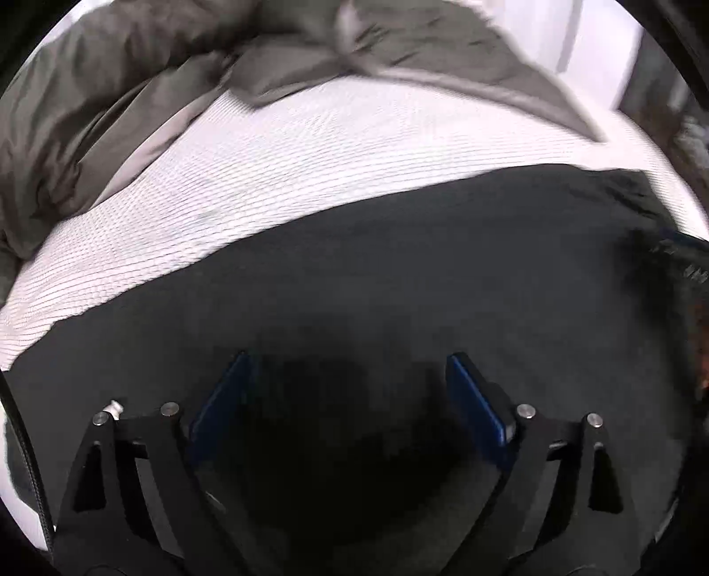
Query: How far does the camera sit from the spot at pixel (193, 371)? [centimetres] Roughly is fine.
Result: Close to 14 cm.
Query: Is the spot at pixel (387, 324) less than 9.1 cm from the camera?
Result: no
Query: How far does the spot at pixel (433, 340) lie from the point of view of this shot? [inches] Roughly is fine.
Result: 6 in or so.
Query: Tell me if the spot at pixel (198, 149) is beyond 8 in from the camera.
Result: yes
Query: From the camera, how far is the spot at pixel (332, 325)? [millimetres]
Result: It's 150 mm away.
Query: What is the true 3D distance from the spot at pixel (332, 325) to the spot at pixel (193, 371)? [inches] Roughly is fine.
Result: That's roughly 4 in.
